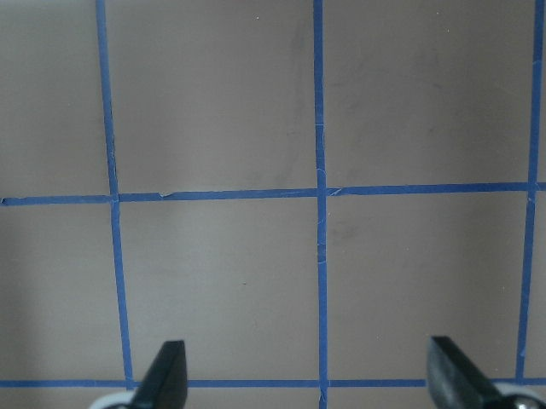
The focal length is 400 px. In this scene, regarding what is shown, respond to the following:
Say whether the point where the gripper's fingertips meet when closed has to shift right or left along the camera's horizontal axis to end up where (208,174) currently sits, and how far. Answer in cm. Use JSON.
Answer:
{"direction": "left", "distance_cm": 8.9}

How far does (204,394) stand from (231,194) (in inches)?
10.16

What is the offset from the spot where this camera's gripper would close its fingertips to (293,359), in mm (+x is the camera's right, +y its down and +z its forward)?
(12, 133, 328)

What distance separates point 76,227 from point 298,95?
0.307 m

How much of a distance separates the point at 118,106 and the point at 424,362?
474 mm

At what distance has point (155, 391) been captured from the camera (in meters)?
0.111

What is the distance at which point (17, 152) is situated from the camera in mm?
469

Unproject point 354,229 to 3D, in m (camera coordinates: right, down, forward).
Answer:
(0.093, 0.029, 0.463)

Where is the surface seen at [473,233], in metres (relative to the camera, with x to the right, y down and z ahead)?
(0.229, 0.034, 0.457)

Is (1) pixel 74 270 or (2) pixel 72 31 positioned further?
(1) pixel 74 270

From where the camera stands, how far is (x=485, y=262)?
1.513 ft

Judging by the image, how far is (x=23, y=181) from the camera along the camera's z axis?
47.3 centimetres

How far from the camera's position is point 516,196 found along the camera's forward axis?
0.449m

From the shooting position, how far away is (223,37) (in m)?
0.439

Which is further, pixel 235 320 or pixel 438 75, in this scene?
pixel 235 320

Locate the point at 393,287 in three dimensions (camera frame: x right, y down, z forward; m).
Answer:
(0.141, 0.099, 0.470)

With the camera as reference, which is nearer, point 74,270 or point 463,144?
point 463,144

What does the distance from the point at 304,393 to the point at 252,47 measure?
1.372 ft

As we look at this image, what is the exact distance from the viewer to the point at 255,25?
436 millimetres

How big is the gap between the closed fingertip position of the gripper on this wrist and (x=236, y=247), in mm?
317

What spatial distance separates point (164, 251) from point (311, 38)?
0.298 metres

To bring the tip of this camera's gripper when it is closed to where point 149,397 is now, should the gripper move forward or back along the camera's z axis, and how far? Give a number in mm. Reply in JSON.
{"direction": "back", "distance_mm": 50}

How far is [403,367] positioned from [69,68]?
53.0 centimetres

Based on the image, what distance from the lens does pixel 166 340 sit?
493 mm

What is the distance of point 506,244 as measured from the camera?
18.00 inches
